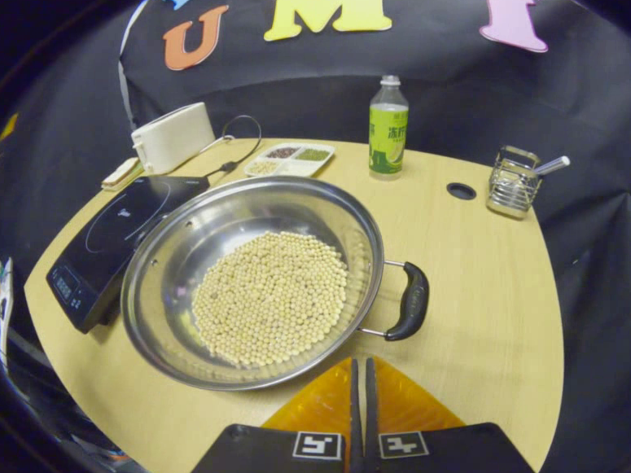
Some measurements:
Input: Let me check the distance from the spot at pixel (240, 386) to the pot at (242, 230). [inches] Use a full sentence.
Output: The straight-line distance between the spot at pixel (240, 386) and the pot at (242, 230) is 8.9 inches.
Input: Which is nearest the camera out of the white toaster at (173, 137) and the spot at pixel (165, 321)? Use a full sentence.
Output: In the comparison between the white toaster at (173, 137) and the spot at pixel (165, 321), the closer to the camera is the spot at pixel (165, 321).
Input: Tell me the distance from the viewpoint to the pot at (242, 230). [inches] Use a full sentence.
Output: Relative to the camera, the pot at (242, 230) sits at a depth of 13.0 inches.
Input: Can you tell me whether the green-labelled bottle at (388, 129) or the white divided tray at (289, 159) is closer to the camera? Use a full sentence.
Output: The green-labelled bottle at (388, 129) and the white divided tray at (289, 159) differ in depth, and the closer of them is the green-labelled bottle.
Input: How far is the pale wooden worktop at (486, 287) from me, looking through this camera, in inches? Use a full sentence.
Output: In camera coordinates, the pale wooden worktop at (486, 287) has a depth of 9.8 inches.
Input: how far away is the spot at pixel (240, 386) from the camera in this shot
[inches] Use a full sentence.
Output: The range from the camera to the spot at pixel (240, 386) is 5.6 inches.
Input: Less than 20 inches from the camera: is that where the spot at pixel (453, 374) is? Write 1 for yes and 0 for no.
Output: 1
